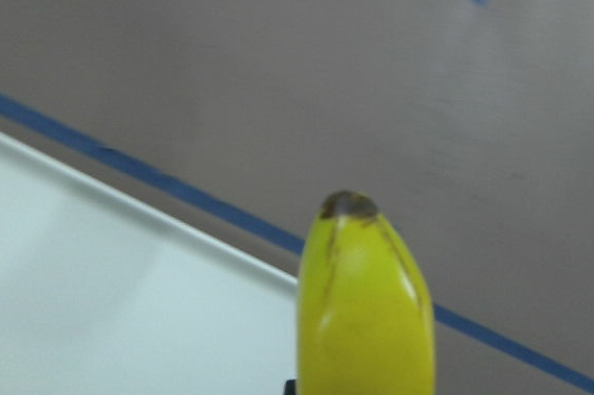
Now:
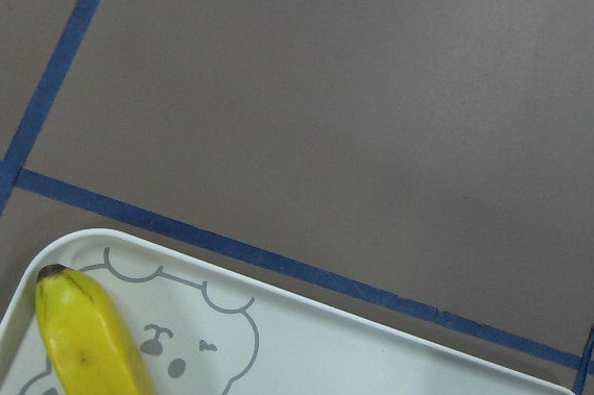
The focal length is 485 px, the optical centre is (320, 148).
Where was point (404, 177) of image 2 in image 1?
[128, 4]
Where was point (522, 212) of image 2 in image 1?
[290, 77]
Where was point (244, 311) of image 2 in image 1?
out of view
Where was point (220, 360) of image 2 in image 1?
out of view
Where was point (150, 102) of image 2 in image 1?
out of view
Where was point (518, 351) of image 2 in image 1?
[264, 241]
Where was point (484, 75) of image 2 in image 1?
out of view
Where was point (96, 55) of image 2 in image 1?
out of view
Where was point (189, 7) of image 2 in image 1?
out of view
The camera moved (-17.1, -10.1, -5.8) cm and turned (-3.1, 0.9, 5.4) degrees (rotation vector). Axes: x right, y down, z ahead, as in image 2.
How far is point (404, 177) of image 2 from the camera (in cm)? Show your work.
Match in image 1: (128, 4)
Lens distortion: small
With the camera's turn undone = (128, 4) rotated by (3.1, -0.9, -5.4) degrees = (102, -6)
Disparity in x = 102 − 404 = -302 px
Pixels from centre = 102 − 320 = -218 px
Depth = (focal length × move right − pixels from centre × move ahead) ÷ disparity = (485 × (-17.1) − (-218) × (-5.8)) ÷ (-302) = (-8293.5 − 1264.4) ÷ (-302) = -9557.9 ÷ (-302) = 31.6 cm
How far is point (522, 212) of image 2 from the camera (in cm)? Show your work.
Match in image 1: (290, 77)
Lens distortion: small
With the camera's turn undone = (290, 77) rotated by (3.1, -0.9, -5.4) degrees = (274, 53)
Disparity in x = 274 − 522 = -248 px
Pixels from centre = 274 − 320 = -46 px
Depth = (focal length × move right − pixels from centre × move ahead) ÷ disparity = (485 × (-17.1) − (-46) × (-5.8)) ÷ (-248) = (-8293.5 − 266.8) ÷ (-248) = -8560.3 ÷ (-248) = 34.5 cm
